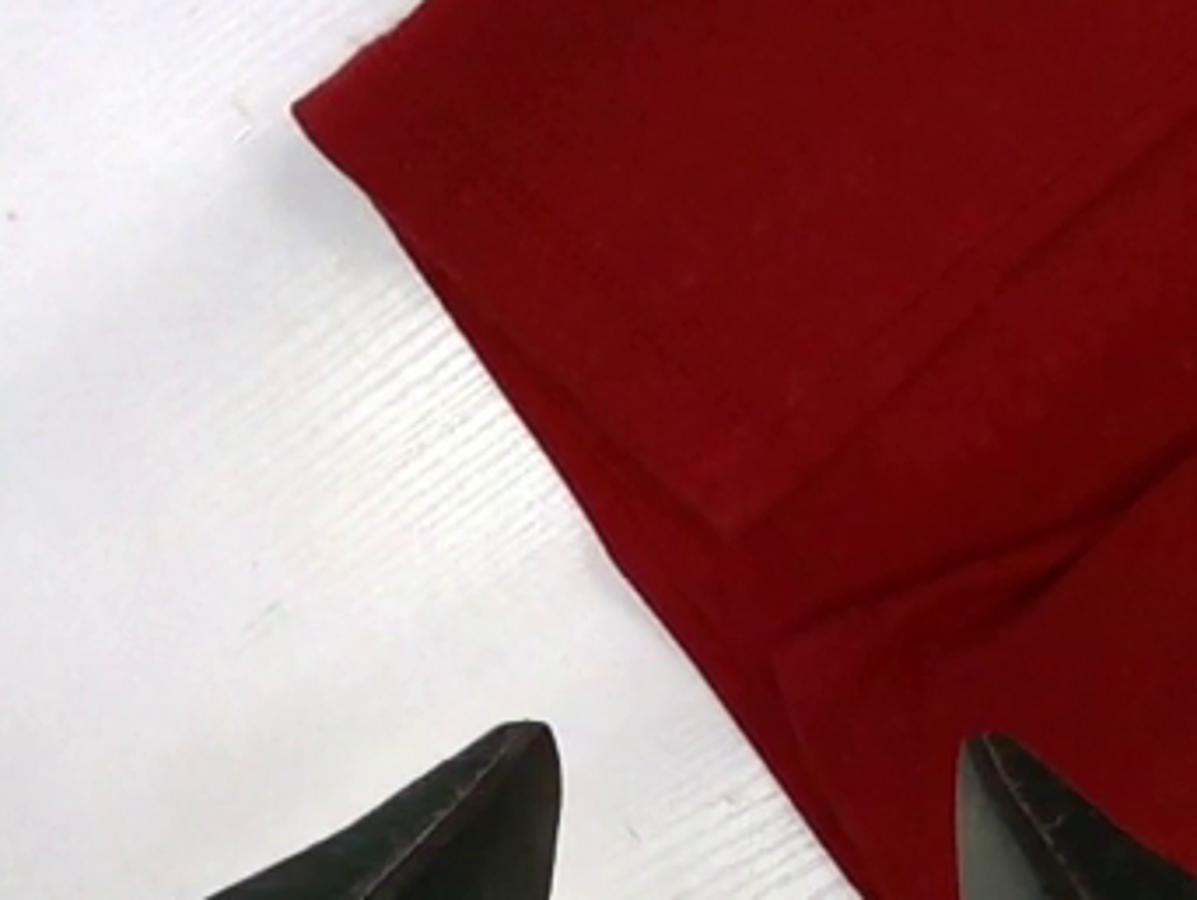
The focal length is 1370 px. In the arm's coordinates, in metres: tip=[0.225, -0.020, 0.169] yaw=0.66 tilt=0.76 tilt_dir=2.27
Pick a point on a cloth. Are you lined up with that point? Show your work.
Cloth: at (1135, 246)
Going straight down, the gripper lands at: (811, 586)
Gap right in the picture ~ 0.068 m
Gap up in the picture ~ 0.073 m
Picture right, in the arm's axes = (cos(yaw), sin(yaw)) = (cos(0.66), sin(0.66)) = (0.790, 0.613)
Picture up, in the arm's axes = (-sin(yaw), cos(yaw)) = (-0.613, 0.790)
Move = gap right * picture right + gap up * picture up = 0.068 * (0.790, 0.613) + 0.073 * (-0.613, 0.790) = (0.009, 0.099) m
Goal = tip + move = (0.225, -0.020) + (0.009, 0.099) = (0.234, 0.079) m
Distance to move = sqrt(0.009**2 + 0.099**2) = 0.099 m
Lined up (within 0.02 m)? 0.099 >= 0.02, so no
